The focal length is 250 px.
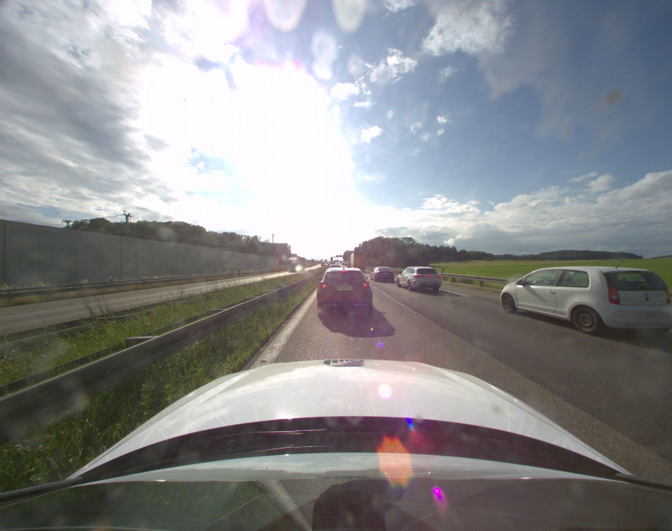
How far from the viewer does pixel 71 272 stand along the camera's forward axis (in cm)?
2356

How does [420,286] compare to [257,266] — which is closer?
[420,286]

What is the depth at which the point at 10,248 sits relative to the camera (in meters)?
19.2

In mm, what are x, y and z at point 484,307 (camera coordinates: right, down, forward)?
(5061, 1496, 8874)

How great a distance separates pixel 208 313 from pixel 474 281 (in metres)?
19.6

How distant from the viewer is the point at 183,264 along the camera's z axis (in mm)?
40875

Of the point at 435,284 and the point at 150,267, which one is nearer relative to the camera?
the point at 435,284

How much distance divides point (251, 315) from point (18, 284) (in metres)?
26.6

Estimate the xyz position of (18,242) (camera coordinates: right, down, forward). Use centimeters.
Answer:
(-2521, -168, 1967)

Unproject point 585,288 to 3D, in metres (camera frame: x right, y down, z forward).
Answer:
(5.39, 0.54, 5.54)

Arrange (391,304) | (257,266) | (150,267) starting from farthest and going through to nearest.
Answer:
(257,266) > (150,267) > (391,304)

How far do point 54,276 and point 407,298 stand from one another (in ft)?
99.2

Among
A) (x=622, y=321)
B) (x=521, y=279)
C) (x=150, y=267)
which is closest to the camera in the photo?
(x=622, y=321)

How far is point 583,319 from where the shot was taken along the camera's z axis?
5569 mm

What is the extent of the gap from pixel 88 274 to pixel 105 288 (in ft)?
26.6

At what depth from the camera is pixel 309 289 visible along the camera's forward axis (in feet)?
48.0

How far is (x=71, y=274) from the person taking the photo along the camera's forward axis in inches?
928

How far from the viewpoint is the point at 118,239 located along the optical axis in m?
28.8

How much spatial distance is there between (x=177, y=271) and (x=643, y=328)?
4647 cm

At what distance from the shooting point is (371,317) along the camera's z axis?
7.27 meters

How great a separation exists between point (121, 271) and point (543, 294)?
38.0 m

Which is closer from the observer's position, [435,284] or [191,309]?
[191,309]

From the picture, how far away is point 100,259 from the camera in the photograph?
26.6 meters
